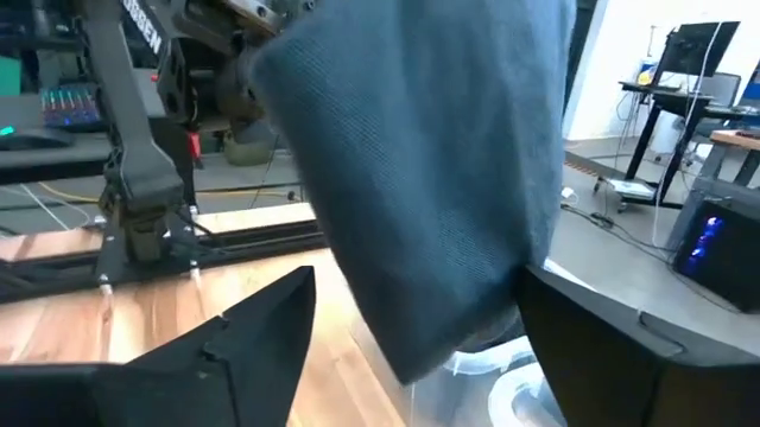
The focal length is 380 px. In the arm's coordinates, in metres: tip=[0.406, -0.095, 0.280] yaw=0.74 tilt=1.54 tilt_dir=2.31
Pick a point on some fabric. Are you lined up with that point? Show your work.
Fabric: pixel (410, 87)
Spot straight below the gripper: (423, 278)
Error right in the picture ≈ -0.008 m
Error up in the picture ≈ -0.004 m
Picture right, in the arm's axes = (cos(yaw), sin(yaw)) = (cos(0.74), sin(0.74)) = (0.738, 0.674)
Picture up, in the arm's axes = (-sin(yaw), cos(yaw)) = (-0.674, 0.738)
Move = error right × picture right + error up × picture up = -0.008 × (0.738, 0.674) + (-0.004) × (-0.674, 0.738) = (-0.003, -0.008) m
Goal = tip + move = (0.406, -0.095) + (-0.003, -0.008) = (0.403, -0.103) m
Length of the move = √((-0.003)² + (-0.008)²) = 0.009 m
Lined up (within 0.02 m)? 0.009 < 0.02, so yes
